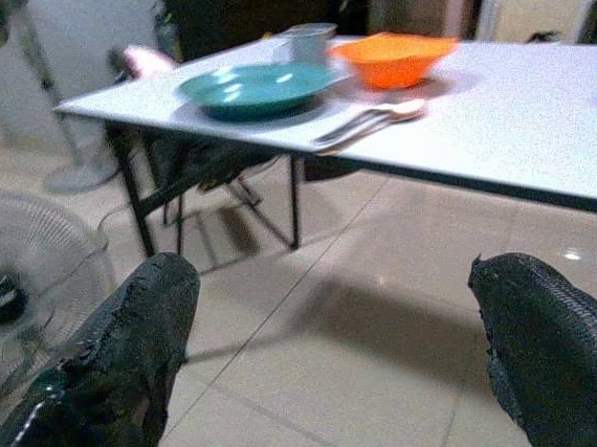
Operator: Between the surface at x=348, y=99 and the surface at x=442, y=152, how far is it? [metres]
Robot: Close to 0.197 metres.
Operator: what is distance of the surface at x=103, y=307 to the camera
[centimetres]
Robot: The surface at x=103, y=307 sits about 7.4 centimetres away.
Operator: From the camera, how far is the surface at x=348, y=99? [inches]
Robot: Looks like 24.8 inches.
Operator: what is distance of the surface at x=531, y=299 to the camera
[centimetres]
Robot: It's roughly 7.7 centimetres from the lens.
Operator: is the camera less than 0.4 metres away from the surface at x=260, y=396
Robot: No
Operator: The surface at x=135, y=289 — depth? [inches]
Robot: Estimated at 3.0 inches.
